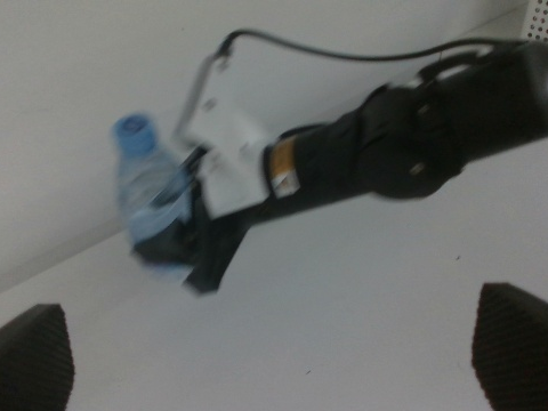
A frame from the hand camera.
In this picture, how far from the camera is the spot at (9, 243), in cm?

62.2 cm

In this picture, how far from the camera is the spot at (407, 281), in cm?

59.6 cm

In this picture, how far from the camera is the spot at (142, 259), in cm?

46.5 cm

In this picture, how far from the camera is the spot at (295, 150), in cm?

37.2 cm

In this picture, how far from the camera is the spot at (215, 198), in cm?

40.1 cm

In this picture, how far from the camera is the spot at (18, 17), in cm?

49.7 cm

